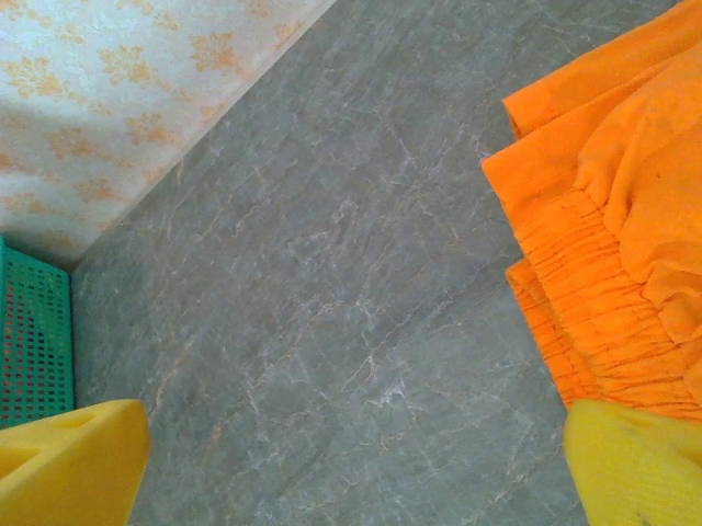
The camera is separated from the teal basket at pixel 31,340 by 58 cm.
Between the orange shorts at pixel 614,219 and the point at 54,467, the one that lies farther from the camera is the orange shorts at pixel 614,219.
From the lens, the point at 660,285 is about 18 cm away.
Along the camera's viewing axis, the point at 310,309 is 37 cm out.
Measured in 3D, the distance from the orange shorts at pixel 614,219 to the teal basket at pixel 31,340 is 70 cm.
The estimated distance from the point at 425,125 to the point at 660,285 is 20 cm.
